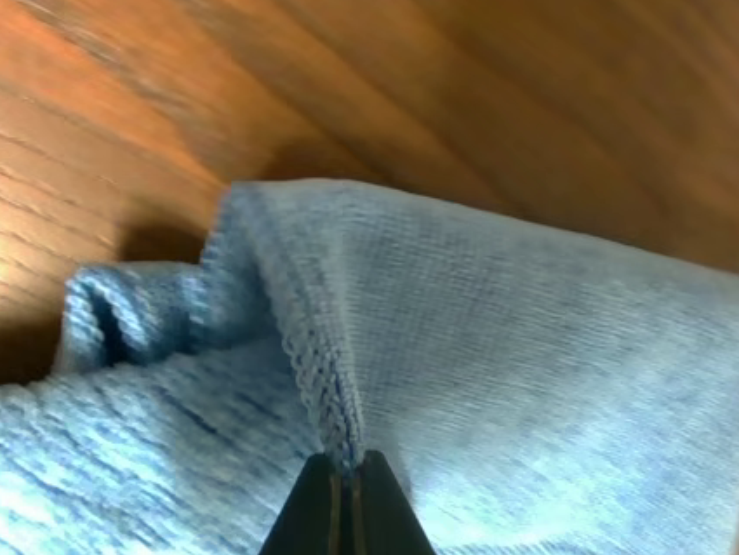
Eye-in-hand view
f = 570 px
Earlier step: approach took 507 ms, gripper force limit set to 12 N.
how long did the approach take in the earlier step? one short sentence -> The approach took 507 ms.
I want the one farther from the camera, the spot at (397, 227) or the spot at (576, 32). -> Between the spot at (576, 32) and the spot at (397, 227), the one that lies farther from the camera is the spot at (576, 32).
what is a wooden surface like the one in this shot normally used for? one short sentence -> It's normally used as a flat surface to put things on.
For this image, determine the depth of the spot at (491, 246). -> Relative to the camera, the spot at (491, 246) sits at a depth of 0.122 meters.
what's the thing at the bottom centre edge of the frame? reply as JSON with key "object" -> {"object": "gripper fingers"}
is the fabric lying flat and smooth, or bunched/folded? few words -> bunched and folded
